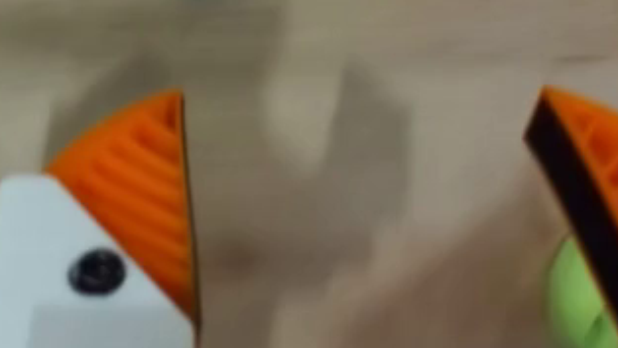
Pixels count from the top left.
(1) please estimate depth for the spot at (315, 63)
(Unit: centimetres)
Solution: 36.8 cm
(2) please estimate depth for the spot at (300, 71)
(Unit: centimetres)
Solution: 36.6 cm
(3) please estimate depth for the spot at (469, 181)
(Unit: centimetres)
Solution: 39.8 cm
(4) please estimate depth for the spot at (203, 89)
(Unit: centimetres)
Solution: 35.1 cm
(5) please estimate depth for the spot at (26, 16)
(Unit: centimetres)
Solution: 32.2 cm
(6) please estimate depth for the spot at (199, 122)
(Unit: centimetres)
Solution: 35.2 cm
